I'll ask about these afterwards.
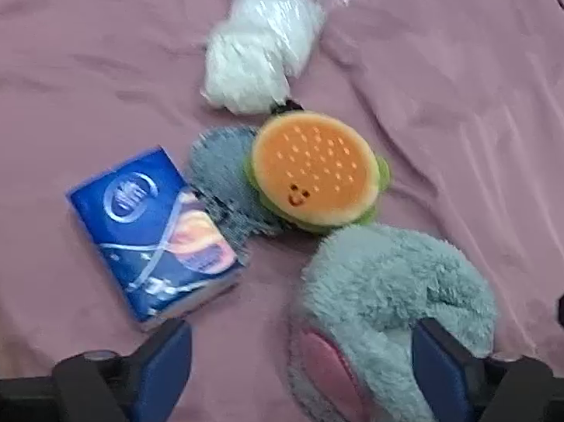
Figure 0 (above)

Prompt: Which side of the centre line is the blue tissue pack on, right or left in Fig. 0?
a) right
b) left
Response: b)

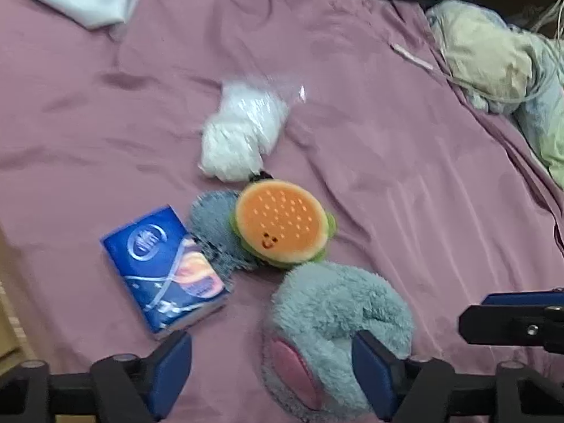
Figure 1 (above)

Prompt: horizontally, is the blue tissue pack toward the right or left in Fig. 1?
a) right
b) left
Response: b)

